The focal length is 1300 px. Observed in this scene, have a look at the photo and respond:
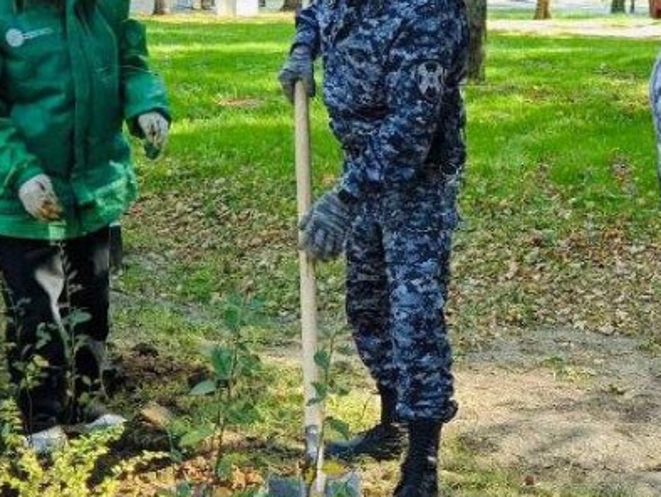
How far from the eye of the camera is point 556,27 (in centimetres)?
2612

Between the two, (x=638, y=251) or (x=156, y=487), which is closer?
(x=156, y=487)

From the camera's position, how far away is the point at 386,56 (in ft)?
14.0

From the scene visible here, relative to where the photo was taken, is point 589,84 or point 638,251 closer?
point 638,251

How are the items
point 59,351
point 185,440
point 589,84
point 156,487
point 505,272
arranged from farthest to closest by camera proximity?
1. point 589,84
2. point 505,272
3. point 59,351
4. point 156,487
5. point 185,440

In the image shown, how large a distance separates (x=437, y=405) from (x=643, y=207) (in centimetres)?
468

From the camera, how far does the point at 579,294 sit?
7.44 meters

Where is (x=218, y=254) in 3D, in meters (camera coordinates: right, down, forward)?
(-0.73, 0.04, 8.56)

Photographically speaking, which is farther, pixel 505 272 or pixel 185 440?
pixel 505 272

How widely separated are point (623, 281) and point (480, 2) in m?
5.81

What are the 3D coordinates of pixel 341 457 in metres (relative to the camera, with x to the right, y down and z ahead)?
(0.04, 0.81, 5.00)

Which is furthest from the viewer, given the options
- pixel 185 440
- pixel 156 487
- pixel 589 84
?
pixel 589 84

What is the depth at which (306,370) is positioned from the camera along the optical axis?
14.9 ft

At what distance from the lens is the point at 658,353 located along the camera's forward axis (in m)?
6.51

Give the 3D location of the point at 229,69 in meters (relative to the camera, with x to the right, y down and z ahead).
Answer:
(-1.35, -2.36, 17.34)

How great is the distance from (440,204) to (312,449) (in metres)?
0.94

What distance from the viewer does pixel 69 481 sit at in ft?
12.0

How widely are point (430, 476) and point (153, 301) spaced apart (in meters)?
3.25

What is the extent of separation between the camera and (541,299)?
7.38 meters

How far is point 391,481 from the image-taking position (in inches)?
192

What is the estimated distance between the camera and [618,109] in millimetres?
12273

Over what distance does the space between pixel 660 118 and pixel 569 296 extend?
17.2ft

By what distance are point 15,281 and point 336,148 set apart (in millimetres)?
5926
